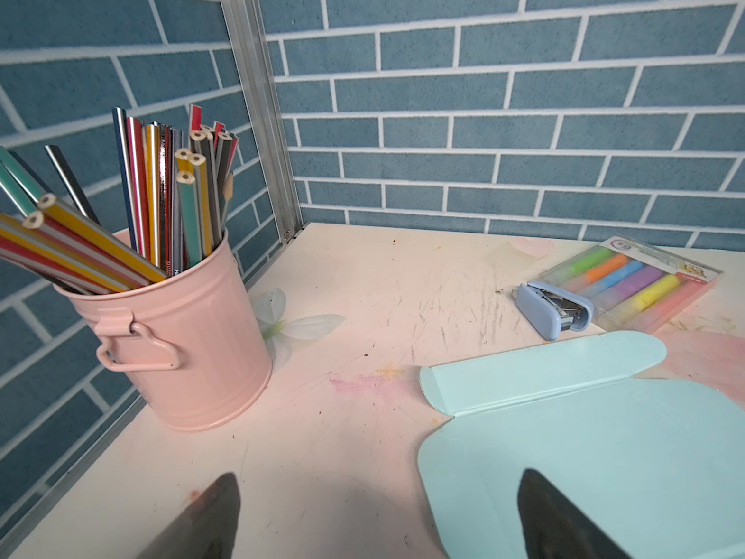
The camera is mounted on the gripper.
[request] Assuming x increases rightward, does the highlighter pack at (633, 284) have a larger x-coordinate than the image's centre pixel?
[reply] yes
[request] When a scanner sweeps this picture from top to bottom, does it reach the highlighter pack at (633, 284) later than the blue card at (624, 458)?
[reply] no
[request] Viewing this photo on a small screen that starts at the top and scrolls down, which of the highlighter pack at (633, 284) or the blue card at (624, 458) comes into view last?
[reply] the blue card
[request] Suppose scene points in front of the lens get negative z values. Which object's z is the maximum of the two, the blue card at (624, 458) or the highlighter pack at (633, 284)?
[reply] the blue card
